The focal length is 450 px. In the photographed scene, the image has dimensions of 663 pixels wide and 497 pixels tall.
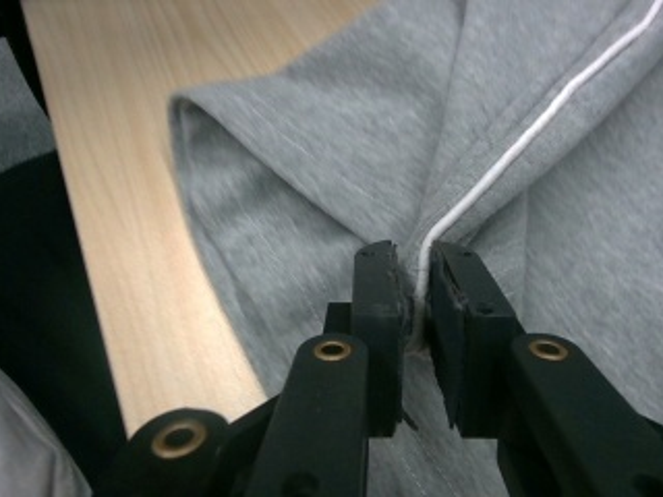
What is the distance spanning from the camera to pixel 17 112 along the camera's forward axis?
1.115m

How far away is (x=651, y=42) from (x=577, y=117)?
0.043m

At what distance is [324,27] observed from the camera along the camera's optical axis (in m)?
0.192

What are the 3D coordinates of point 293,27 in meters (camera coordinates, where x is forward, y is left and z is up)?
(0.195, 0.016, 0.095)

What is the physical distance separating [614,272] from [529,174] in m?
0.032

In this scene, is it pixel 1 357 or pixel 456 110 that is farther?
pixel 1 357

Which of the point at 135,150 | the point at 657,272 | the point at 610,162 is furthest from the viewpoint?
the point at 135,150

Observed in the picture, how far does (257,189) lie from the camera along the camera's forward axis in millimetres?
137

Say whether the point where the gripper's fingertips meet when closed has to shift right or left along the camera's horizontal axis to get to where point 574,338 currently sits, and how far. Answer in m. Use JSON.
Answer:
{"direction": "right", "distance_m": 0.036}

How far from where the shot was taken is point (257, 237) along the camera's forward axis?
0.410ft

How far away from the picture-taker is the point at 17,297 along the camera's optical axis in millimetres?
216

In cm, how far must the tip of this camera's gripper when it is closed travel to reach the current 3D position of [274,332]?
3.5

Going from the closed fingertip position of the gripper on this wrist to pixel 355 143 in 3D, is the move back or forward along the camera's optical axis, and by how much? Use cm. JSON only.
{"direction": "forward", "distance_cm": 2.8}

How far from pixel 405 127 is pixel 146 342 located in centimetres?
10.2

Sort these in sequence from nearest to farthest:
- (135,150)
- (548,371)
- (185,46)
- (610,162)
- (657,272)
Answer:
(548,371)
(657,272)
(610,162)
(135,150)
(185,46)

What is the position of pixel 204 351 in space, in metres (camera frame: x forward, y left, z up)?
(0.134, 0.036, -0.030)

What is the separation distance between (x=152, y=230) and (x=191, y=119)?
41mm

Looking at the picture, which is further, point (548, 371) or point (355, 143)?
point (355, 143)

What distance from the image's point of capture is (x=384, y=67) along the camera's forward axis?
0.153 meters

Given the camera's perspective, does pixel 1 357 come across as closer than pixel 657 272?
No

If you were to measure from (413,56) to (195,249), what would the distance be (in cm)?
9.8

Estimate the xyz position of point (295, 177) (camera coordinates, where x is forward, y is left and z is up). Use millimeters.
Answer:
(129, 10, 20)

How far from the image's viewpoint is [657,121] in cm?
13.1

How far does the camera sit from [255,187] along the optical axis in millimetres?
137

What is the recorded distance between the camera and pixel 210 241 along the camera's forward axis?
0.480 ft

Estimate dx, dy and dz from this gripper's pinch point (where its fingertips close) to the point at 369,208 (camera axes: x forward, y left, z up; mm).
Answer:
(11, 9, 17)

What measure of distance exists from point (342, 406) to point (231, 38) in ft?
0.600
